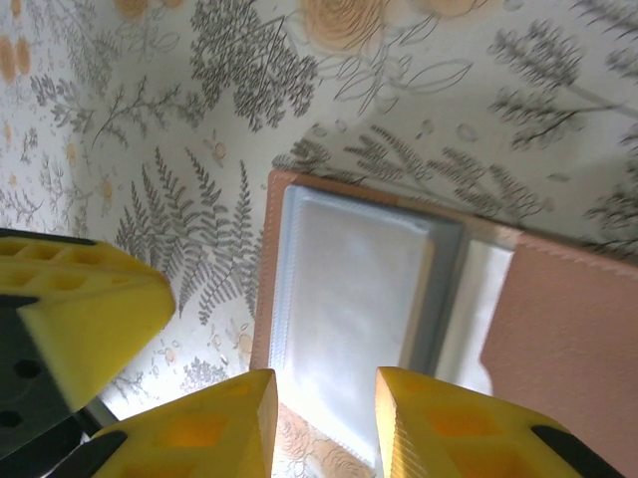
foreground pick, the spot at [510, 155] vs the spot at [90, 242]	the spot at [510, 155]
depth of the spot at [292, 395]	17.2cm
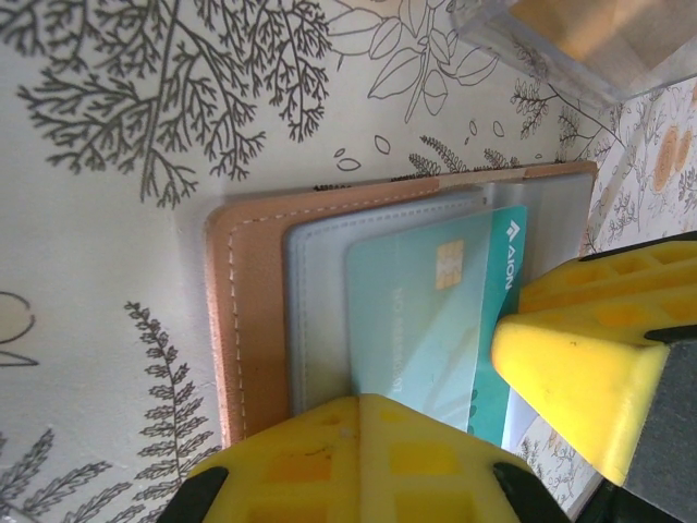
foreground pick, the spot at [637, 195] vs the spot at [382, 16]	the spot at [382, 16]
depth of the spot at [638, 387]	8.5cm
